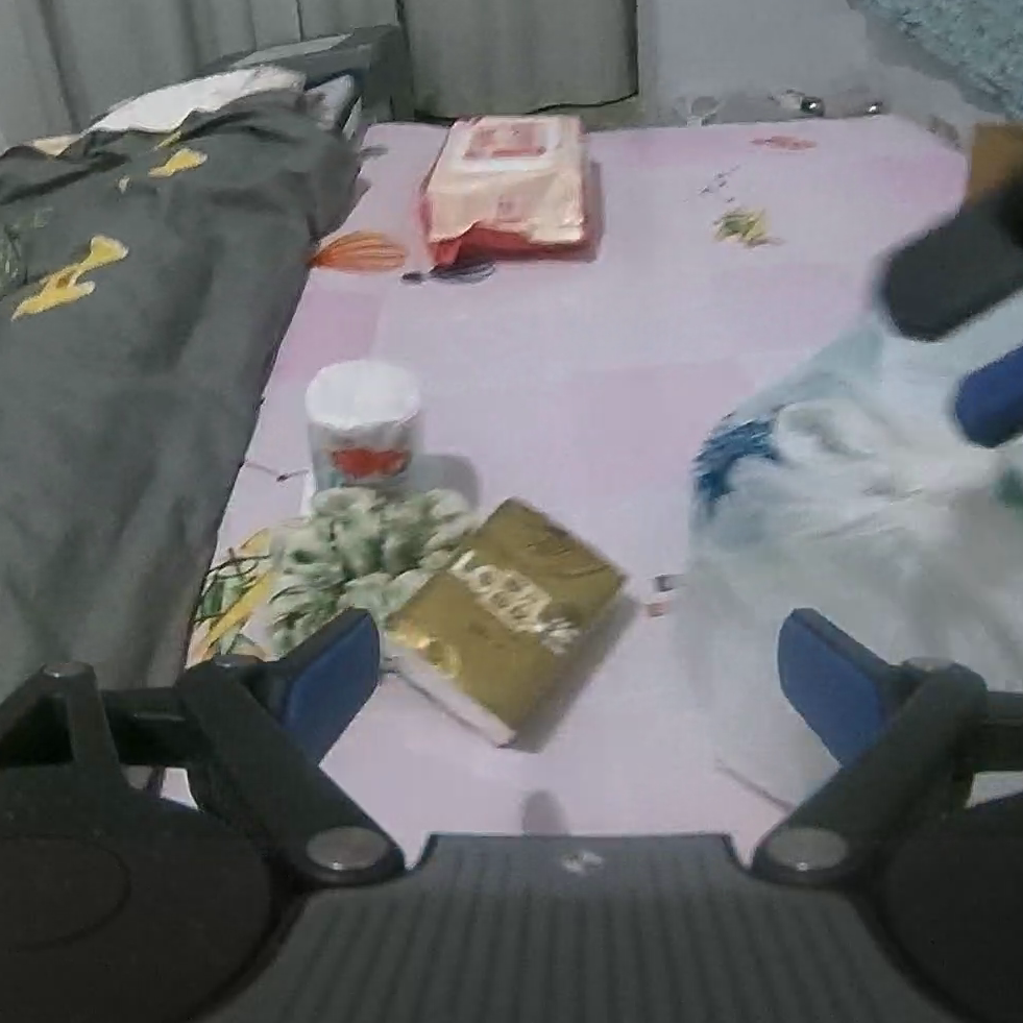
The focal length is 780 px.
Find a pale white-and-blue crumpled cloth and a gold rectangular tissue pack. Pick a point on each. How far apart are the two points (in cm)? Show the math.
Pale white-and-blue crumpled cloth: at (969, 554), depth ~ 19.5 cm
Gold rectangular tissue pack: at (515, 616), depth ~ 24.8 cm
Difference across the image ~ 13.1 cm
Depth difference = 24.8 - 19.5 = 5.3 cm
Straight-line distance = sqrt(difference across the image**2 + depth difference**2) = sqrt(13.1**2 + 5.3**2) = 14.1 cm
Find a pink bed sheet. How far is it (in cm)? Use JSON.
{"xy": [573, 314], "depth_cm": 45.2}
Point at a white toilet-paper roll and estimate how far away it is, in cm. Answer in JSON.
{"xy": [364, 429], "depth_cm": 27.9}
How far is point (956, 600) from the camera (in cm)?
19.1
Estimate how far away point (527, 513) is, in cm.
27.0
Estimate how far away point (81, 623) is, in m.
0.239
